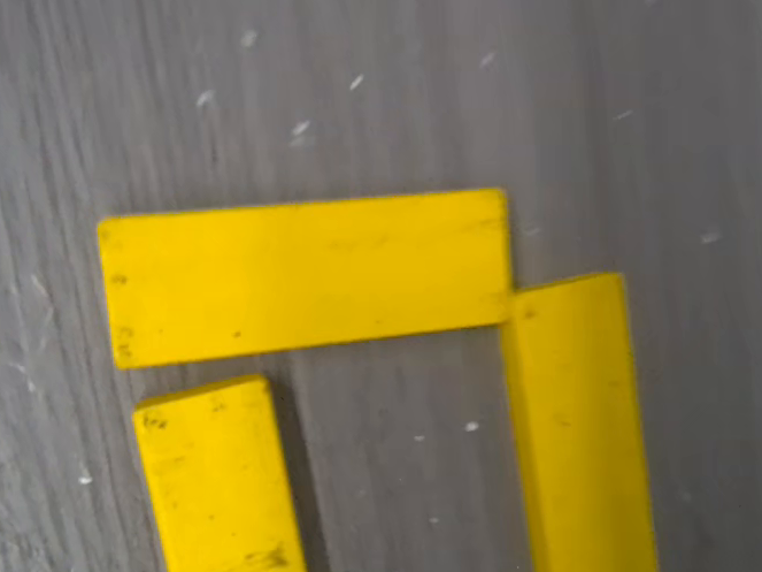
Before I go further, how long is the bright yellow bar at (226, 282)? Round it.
0.08 metres
